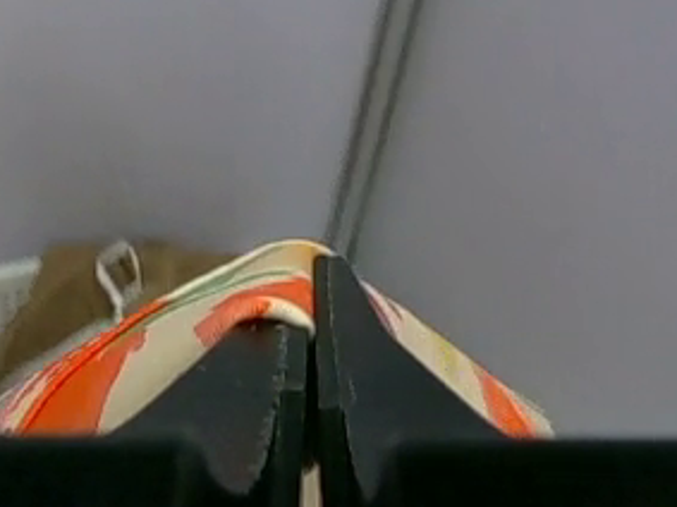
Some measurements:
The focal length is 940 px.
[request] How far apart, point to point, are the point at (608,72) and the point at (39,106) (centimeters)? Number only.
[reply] 38.8
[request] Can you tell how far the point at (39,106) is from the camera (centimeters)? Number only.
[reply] 65.5
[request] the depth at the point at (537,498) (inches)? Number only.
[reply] 1.4
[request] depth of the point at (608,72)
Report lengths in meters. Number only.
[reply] 0.536
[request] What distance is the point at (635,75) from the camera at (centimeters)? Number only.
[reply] 52.0
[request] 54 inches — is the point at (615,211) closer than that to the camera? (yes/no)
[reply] Yes
